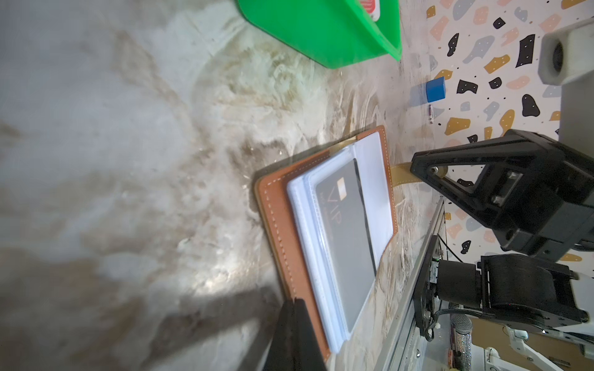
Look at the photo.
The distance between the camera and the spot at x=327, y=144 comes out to 13.5cm.
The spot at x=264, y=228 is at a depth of 9.2cm.
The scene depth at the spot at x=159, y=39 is 6.3cm.
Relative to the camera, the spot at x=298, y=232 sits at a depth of 9.8cm.
